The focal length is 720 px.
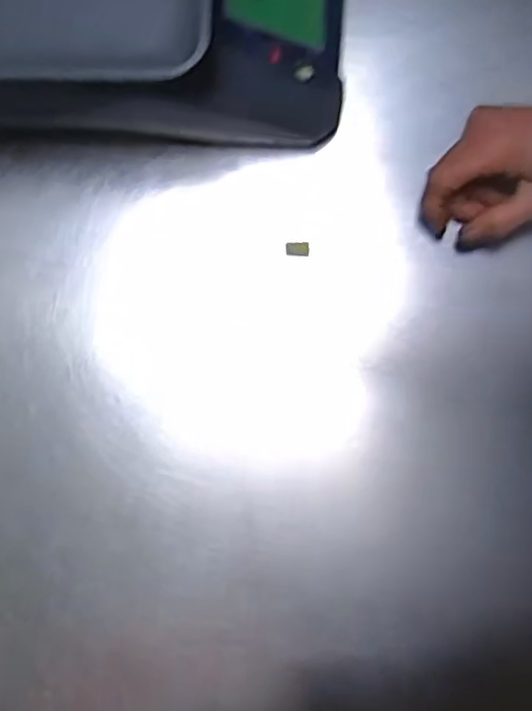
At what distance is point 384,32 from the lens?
0.504m

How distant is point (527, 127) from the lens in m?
0.437

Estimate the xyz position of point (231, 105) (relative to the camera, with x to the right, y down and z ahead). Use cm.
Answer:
(-2.3, -16.3, 43.9)

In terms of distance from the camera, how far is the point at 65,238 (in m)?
0.519

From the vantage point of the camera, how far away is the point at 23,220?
51.2cm

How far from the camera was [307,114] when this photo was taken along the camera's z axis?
47.1 centimetres

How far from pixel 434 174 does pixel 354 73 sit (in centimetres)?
11.1

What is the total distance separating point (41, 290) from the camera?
1.721 ft

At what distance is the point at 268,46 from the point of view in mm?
438

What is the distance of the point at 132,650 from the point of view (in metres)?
0.508

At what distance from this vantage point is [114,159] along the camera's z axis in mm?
501

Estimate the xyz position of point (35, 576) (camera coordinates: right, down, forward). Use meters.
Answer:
(-0.146, 0.129, 0.519)

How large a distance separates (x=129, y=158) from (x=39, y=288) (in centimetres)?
11.3

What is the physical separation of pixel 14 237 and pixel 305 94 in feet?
0.759

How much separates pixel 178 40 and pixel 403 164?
193 millimetres

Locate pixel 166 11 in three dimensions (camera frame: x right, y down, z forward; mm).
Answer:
(-59, -202, 389)
